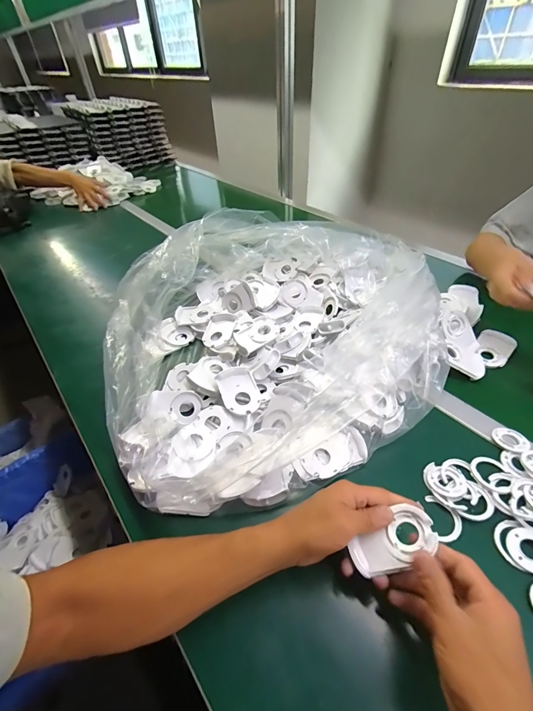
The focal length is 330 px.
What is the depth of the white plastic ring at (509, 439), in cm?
45.5
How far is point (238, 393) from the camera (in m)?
0.488
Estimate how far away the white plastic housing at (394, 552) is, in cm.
32.3
